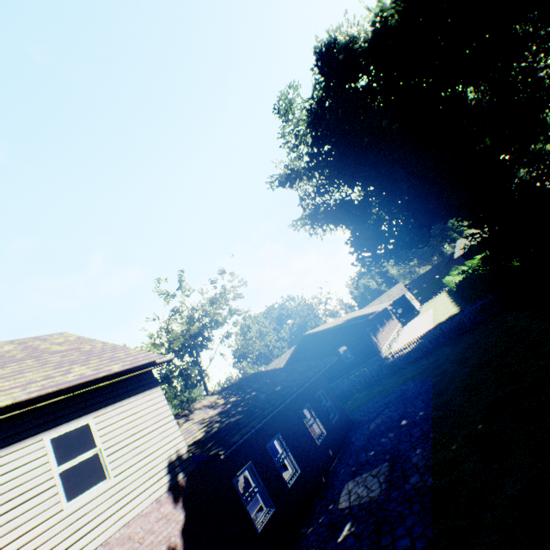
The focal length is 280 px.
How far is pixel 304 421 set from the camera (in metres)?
12.8

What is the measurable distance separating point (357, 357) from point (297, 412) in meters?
16.1

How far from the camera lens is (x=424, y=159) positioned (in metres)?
24.0

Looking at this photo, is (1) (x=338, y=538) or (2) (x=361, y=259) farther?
(2) (x=361, y=259)

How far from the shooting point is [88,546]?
5637mm

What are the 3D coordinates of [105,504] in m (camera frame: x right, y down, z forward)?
(-3.84, 5.20, 6.21)

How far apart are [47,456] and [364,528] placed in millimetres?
7859

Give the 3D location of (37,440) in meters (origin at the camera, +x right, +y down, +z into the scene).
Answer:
(-5.28, 3.68, 6.11)

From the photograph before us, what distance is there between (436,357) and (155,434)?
16752 millimetres

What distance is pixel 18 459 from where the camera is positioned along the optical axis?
5.73m

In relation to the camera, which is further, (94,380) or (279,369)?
(279,369)

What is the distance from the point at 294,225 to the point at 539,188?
2206 cm

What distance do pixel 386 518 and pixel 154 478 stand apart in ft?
19.8

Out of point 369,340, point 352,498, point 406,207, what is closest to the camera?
point 352,498

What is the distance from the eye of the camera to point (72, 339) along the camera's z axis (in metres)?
11.5

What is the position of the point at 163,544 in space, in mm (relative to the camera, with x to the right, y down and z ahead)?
(-2624, 6353, 6484)

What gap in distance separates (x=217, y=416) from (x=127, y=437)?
4436 millimetres

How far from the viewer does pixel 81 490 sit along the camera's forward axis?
10969 mm

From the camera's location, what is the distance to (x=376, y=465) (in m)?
9.73

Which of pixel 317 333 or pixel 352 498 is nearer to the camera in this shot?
pixel 352 498

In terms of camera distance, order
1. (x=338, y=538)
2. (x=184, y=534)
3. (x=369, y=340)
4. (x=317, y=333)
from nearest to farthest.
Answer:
(x=184, y=534)
(x=338, y=538)
(x=369, y=340)
(x=317, y=333)

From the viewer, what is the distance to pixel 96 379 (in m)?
7.32

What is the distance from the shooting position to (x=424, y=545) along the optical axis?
5570mm
